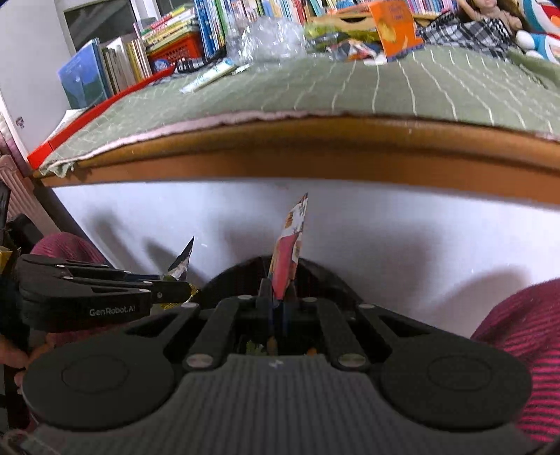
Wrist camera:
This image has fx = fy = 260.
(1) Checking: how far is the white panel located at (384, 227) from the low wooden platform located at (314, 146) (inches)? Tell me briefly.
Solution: Around 5.5 in.
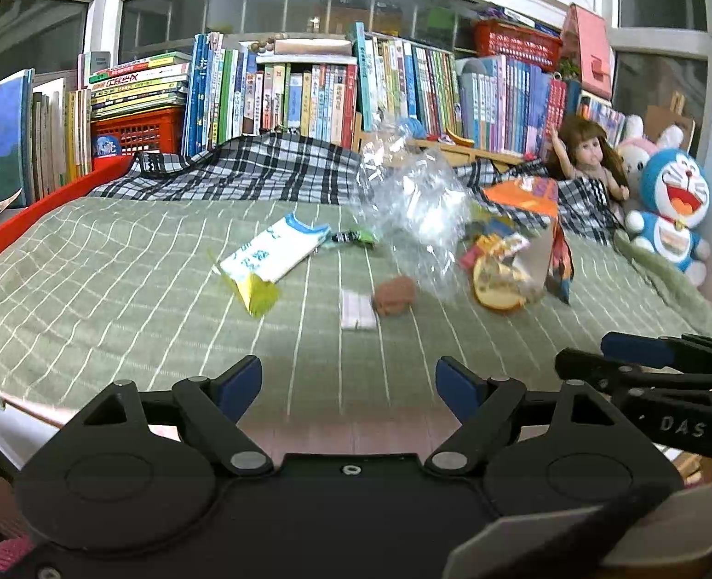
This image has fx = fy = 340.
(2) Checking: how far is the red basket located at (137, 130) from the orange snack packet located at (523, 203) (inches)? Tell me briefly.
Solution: Around 28.4 in.
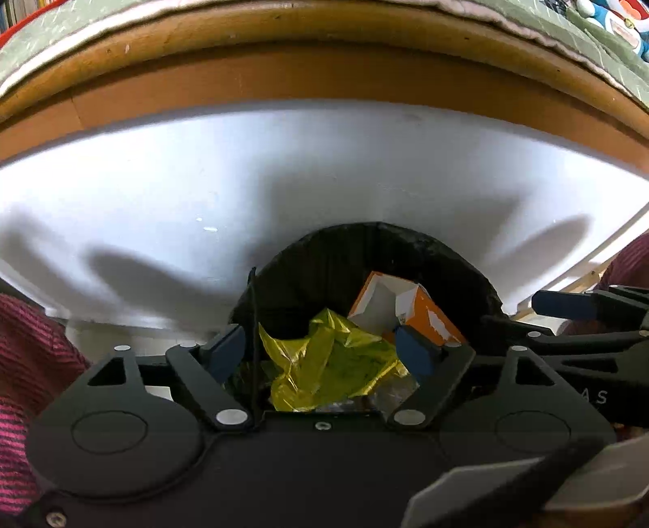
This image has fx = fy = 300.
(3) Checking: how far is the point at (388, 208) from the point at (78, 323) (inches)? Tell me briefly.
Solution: Around 32.0 in.
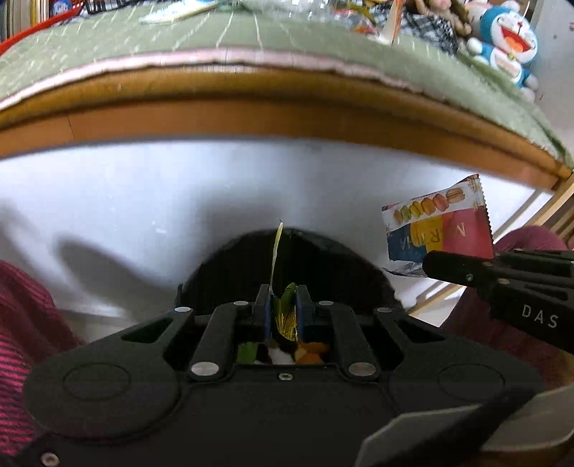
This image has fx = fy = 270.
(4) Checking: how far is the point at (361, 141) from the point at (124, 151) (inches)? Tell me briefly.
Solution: Around 9.3 in.
